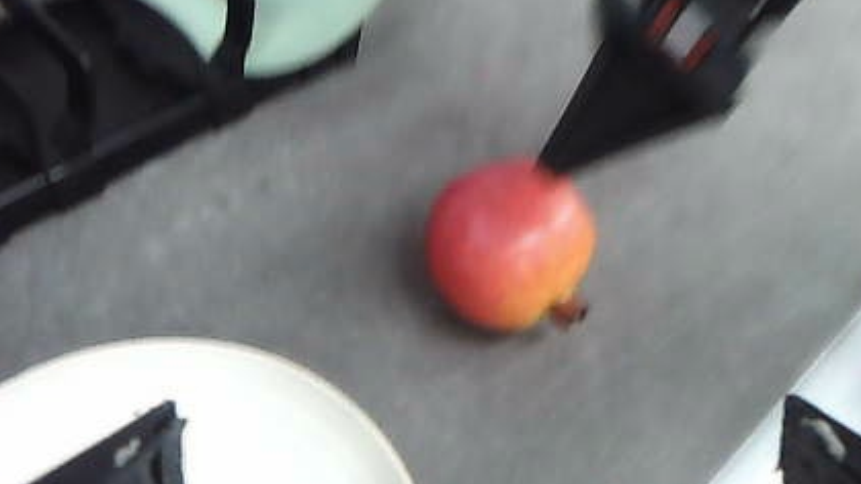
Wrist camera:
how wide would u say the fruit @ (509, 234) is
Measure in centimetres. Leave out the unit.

7.8

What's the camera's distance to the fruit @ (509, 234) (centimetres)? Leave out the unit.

41.8

